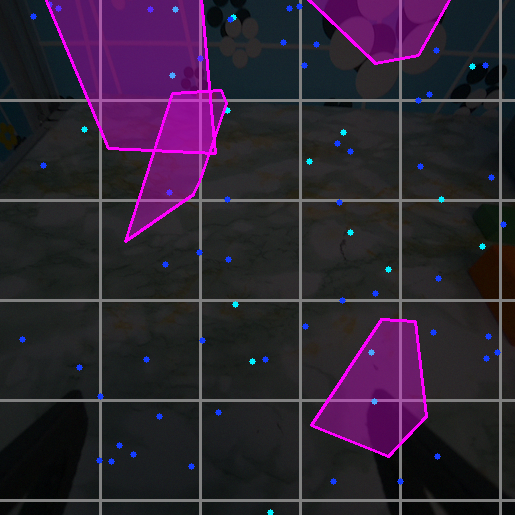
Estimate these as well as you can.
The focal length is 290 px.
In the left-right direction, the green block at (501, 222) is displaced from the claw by 9.4 inches right.
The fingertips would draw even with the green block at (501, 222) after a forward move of 6.4 inches.
